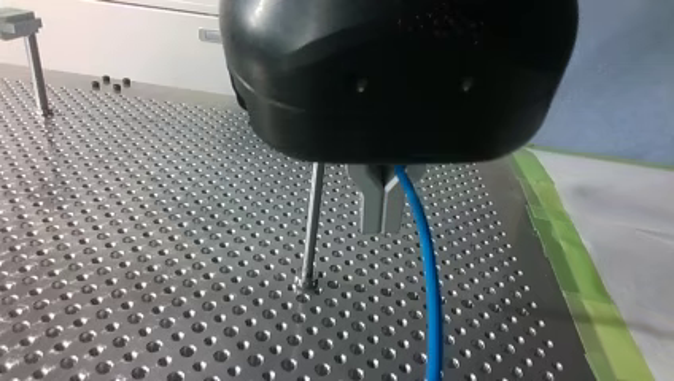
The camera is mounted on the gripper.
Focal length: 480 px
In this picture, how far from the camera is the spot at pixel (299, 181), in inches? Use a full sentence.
The range from the camera to the spot at pixel (299, 181) is 19.4 in.

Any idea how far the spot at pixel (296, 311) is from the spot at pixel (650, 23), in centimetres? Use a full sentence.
The 3D distance between the spot at pixel (296, 311) and the spot at pixel (650, 23) comes to 101.2 cm.

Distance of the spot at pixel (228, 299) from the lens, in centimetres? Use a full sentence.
The spot at pixel (228, 299) has a depth from the camera of 33.3 cm.

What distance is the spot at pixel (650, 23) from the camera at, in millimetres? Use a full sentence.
The spot at pixel (650, 23) appears at a camera distance of 967 mm.

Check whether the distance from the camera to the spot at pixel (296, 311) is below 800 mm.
yes

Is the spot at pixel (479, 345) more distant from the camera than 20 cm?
yes

